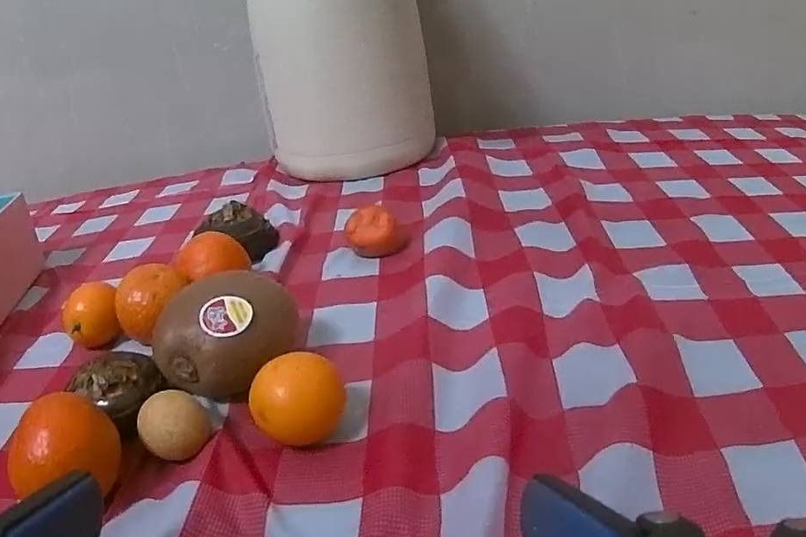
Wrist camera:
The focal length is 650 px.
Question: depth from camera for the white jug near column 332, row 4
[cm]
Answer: ~38.7 centimeters

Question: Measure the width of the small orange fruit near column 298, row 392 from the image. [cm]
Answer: ~3.0 centimeters

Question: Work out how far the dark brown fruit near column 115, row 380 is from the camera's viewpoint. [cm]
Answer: ~23.2 centimeters

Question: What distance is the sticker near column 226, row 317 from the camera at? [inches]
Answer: ~9.0 inches

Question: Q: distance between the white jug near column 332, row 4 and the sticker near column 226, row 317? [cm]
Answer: ~26.4 centimeters

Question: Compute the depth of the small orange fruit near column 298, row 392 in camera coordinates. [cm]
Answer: ~20.3 centimeters

